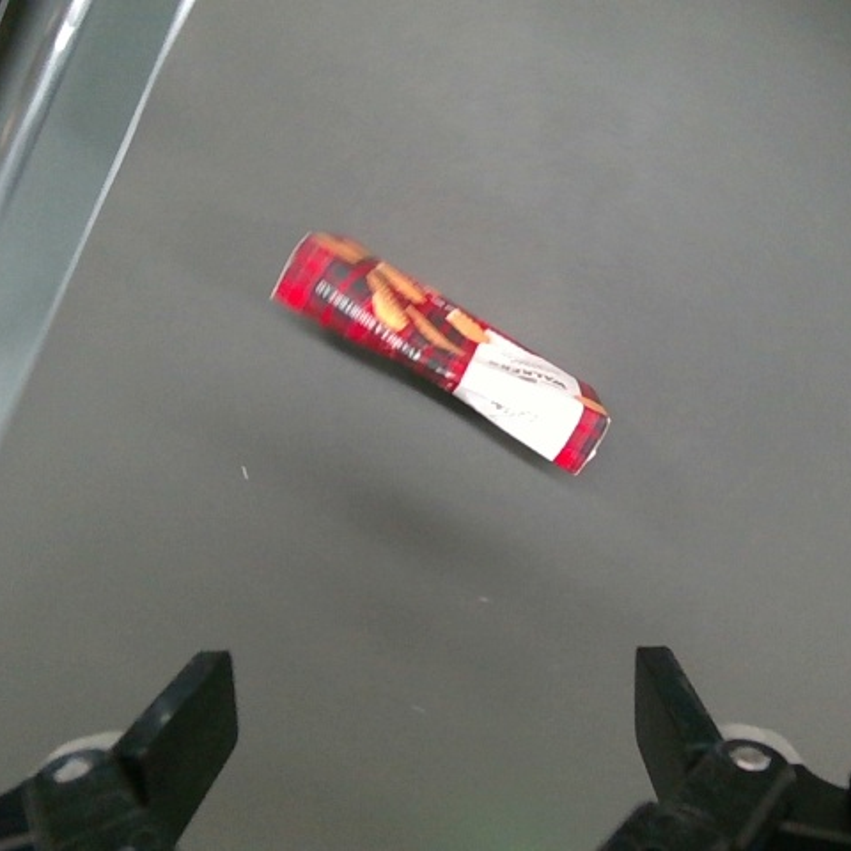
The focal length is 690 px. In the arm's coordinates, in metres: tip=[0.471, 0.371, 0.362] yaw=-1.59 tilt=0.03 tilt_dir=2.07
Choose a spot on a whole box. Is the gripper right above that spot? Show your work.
Whole box: pixel (440, 350)
Where the gripper would land: (474, 417)
Error right in the image ≈ -0.016 m
Error up in the image ≈ 0.057 m
Image right, in the arm's axes = (cos(yaw), sin(yaw)) = (cos(-1.59), sin(-1.59)) = (-0.019, -1.000)
Image up, in the arm's axes = (-sin(yaw), cos(yaw)) = (1.000, -0.019)
Move = error right × image right + error up × image up = -0.016 × (-0.019, -1.000) + 0.057 × (1.000, -0.019) = (0.057, 0.015) m
Target = tip + move = (0.471, 0.371) + (0.057, 0.015) = (0.528, 0.386) m
Length of the move = √(0.057² + 0.015²) = 0.059 m
Lined up (within 0.02 m)? 0.059 ≥ 0.02, so no
